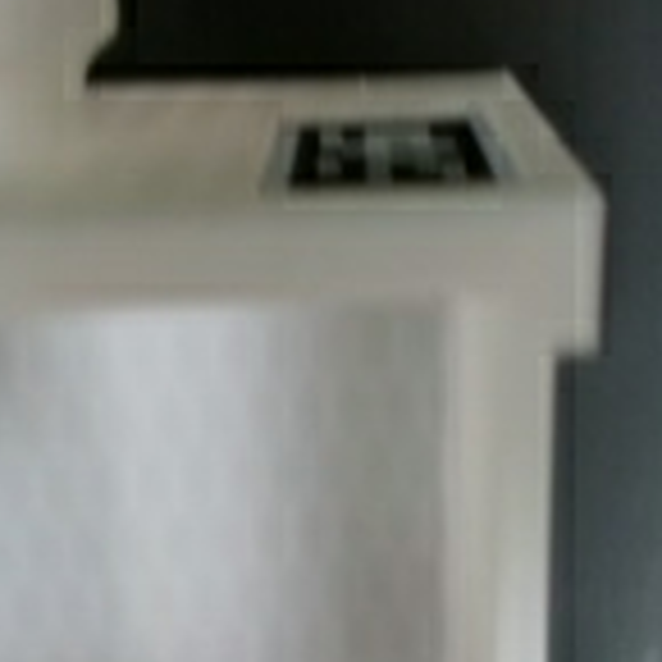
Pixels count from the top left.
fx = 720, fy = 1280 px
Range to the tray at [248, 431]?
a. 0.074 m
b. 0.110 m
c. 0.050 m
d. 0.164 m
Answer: b. 0.110 m
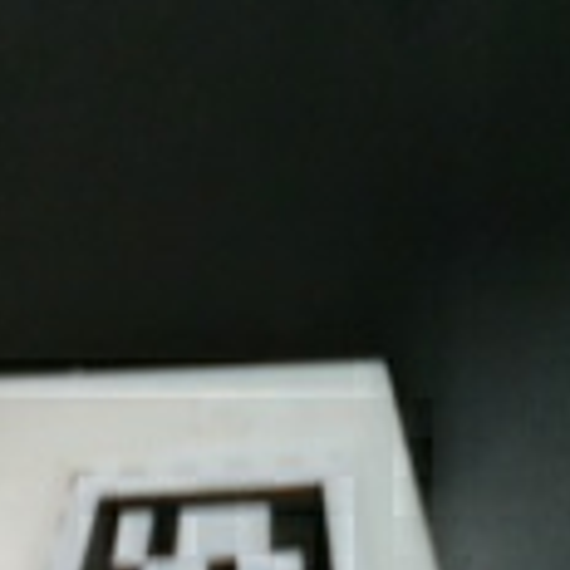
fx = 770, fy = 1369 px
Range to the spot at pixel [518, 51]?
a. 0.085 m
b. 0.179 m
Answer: a. 0.085 m
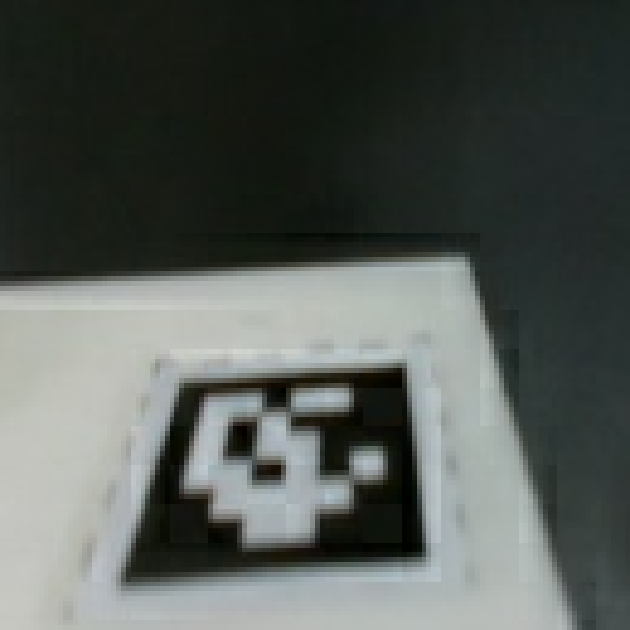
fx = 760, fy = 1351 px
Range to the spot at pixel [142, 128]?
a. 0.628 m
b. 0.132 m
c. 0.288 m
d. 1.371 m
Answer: b. 0.132 m
